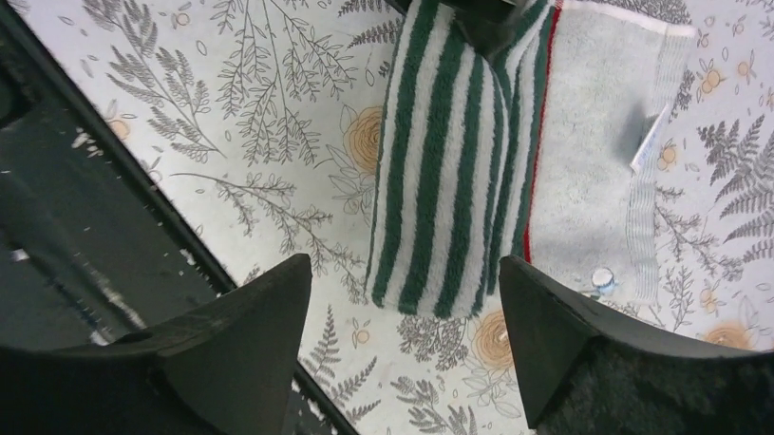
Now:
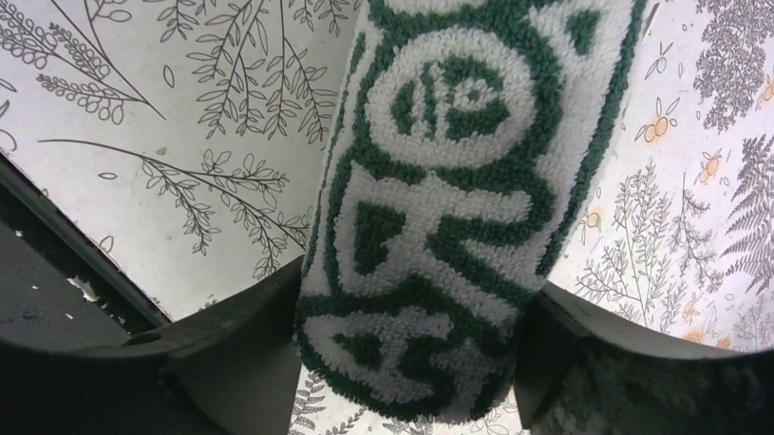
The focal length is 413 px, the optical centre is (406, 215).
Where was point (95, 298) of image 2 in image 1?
[193, 263]
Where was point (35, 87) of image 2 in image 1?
[169, 149]
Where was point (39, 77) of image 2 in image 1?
[171, 144]
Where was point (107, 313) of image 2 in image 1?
[199, 273]
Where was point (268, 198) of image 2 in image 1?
[285, 200]
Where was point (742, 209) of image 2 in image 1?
[730, 192]
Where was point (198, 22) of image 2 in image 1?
[240, 106]
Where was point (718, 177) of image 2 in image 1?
[681, 163]
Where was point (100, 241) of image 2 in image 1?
[196, 228]
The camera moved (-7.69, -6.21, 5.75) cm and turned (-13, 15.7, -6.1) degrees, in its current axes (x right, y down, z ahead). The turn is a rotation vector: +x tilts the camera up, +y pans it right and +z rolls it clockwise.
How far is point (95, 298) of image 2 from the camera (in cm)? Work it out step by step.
In image 1: (193, 263)
Lens distortion: small
Corrected for the turn = (193, 263) rotated by (13, -15.7, 6.1) degrees = (19, 133)
Disparity in y = 133 - 298 = -165 px
Pixels from centre = 133 - 215 = -82 px
Depth = (focal length · move down - pixels from centre · move ahead) / disparity = (413 · (-6.21) - (-82) · 5.75) / (-165) = (-2564.73 - (-471.5)) / (-165) = -2093.23 / (-165) = 12.7 cm
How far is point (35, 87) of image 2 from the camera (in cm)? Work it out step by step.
In image 1: (169, 149)
Lens distortion: small
Corrected for the turn = (169, 149) rotated by (13, -15.7, 6.1) degrees = (-29, -25)
Disparity in y = -25 - 87 = -112 px
Pixels from centre = -25 - 215 = -240 px
Depth = (focal length · move down - pixels from centre · move ahead) / disparity = (413 · (-6.21) - (-240) · 5.75) / (-112) = (-2564.73 - (-1380)) / (-112) = -1184.73 / (-112) = 10.6 cm
